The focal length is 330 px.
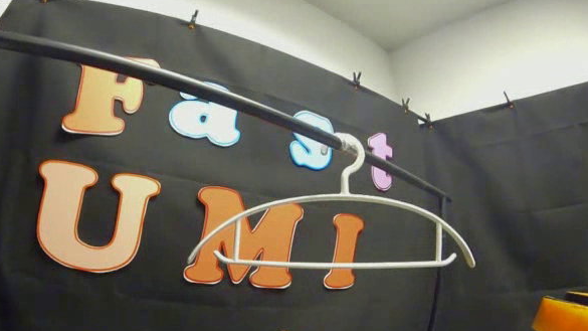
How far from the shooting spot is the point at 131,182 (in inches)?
29.50

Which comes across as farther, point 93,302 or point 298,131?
point 93,302

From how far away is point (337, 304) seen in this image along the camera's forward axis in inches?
39.82

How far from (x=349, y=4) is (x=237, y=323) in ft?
8.009

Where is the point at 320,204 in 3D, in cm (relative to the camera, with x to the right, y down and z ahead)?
(9.0, 14.4, 106.2)

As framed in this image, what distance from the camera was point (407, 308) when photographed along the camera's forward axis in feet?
4.002

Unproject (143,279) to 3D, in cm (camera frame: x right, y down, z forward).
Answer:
(-36.7, 32.7, 69.4)

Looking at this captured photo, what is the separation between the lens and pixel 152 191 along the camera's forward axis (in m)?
0.771

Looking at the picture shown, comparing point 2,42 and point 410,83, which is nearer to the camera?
point 2,42

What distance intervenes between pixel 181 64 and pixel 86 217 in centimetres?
63.2

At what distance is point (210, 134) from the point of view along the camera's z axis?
3.028 feet

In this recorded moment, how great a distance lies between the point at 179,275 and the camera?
748mm

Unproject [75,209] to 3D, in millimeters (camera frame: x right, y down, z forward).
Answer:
(-533, 119, 654)

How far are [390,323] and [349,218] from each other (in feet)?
1.805

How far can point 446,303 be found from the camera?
1.324 meters

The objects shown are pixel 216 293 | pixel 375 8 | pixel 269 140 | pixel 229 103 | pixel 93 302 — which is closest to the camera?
pixel 229 103

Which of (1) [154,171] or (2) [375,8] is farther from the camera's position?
(2) [375,8]

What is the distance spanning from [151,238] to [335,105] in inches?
35.12

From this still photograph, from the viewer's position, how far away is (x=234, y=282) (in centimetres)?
82.6

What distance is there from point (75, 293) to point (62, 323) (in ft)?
0.350

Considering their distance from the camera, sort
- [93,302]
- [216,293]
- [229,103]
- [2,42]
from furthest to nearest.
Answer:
[216,293] → [93,302] → [229,103] → [2,42]

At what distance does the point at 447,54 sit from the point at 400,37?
1.578 feet

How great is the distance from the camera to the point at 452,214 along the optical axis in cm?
151.1
